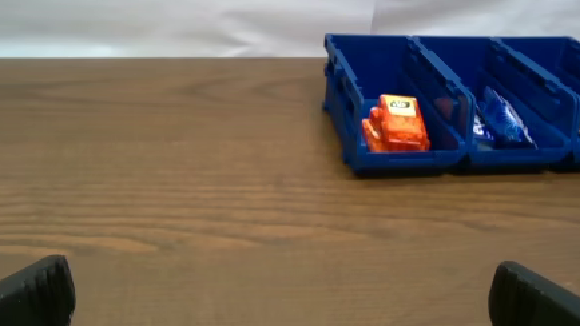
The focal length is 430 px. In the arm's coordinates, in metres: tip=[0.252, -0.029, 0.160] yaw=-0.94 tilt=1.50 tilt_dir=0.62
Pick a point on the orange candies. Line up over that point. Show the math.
Orange candies: at (396, 123)
Spot straight below the gripper: below the picture
Error right in the picture ≈ 0.102 m
Error up in the picture ≈ 0.284 m
Picture right, in the arm's axes = (cos(yaw), sin(yaw)) = (cos(-0.94), sin(-0.94)) = (0.590, -0.808)
Picture up, in the arm's axes = (-sin(yaw), cos(yaw)) = (0.808, 0.590)
Move = error right * picture right + error up * picture up = 0.102 * (0.590, -0.808) + 0.284 * (0.808, 0.590) = (0.290, 0.085) m
New position = tip + move = (0.252, -0.029) + (0.290, 0.085) = (0.542, 0.056) m
Length of the move = sqrt(0.290^2 + 0.085^2) = 0.302 m
Lined up before the move (within 0.02 m)? 0.302 >= 0.02, so no
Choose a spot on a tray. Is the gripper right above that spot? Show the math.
Tray: at (352, 112)
Spot straight below the gripper: below the picture
Error right in the picture ≈ 0.061 m
Error up in the picture ≈ 0.289 m
Picture right, in the arm's axes = (cos(yaw), sin(yaw)) = (cos(-0.94), sin(-0.94)) = (0.590, -0.808)
Picture up, in the arm's axes = (-sin(yaw), cos(yaw)) = (0.808, 0.590)
Move = error right * picture right + error up * picture up = 0.061 * (0.590, -0.808) + 0.289 * (0.808, 0.590) = (0.270, 0.121) m
New position = tip + move = (0.252, -0.029) + (0.270, 0.121) = (0.522, 0.092) m
Length of the move = sqrt(0.270^2 + 0.121^2) = 0.296 m
Lined up (within 0.02 m)? 0.296 >= 0.02, so no
